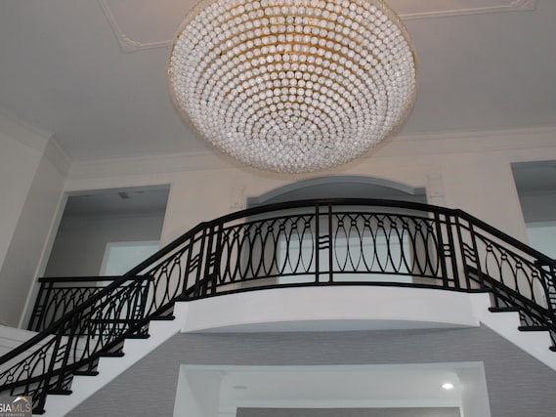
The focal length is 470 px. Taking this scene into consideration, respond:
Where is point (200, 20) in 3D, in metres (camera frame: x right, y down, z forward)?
(-0.44, -1.06, 2.65)

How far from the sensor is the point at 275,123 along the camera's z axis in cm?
286

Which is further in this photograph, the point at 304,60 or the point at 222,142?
the point at 222,142

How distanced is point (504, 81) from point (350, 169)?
2.36m

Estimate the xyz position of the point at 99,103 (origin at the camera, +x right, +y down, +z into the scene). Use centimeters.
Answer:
(-257, -152, 676)

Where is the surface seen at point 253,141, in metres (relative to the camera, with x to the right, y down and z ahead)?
(-0.16, -0.44, 3.08)

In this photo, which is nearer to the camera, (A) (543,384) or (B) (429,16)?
(A) (543,384)

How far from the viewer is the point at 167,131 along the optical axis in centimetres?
728

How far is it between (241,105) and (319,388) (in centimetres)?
501

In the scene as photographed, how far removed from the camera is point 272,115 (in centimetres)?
281

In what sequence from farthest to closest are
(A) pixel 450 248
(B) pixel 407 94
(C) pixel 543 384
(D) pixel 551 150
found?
(D) pixel 551 150 > (A) pixel 450 248 > (C) pixel 543 384 > (B) pixel 407 94

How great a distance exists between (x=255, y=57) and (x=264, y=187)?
4.63 meters

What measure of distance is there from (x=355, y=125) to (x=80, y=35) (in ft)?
14.1

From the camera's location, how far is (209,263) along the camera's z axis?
5105 millimetres

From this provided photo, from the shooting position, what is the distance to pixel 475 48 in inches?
222

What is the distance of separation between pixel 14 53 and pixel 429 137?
582 centimetres

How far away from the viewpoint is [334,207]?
8569 millimetres

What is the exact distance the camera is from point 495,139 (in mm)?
6930

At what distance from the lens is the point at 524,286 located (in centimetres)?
587

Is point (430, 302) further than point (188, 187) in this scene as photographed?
No

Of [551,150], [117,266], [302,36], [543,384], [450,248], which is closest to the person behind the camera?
[302,36]

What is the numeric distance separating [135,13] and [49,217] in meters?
3.64

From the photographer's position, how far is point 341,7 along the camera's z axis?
2.49m
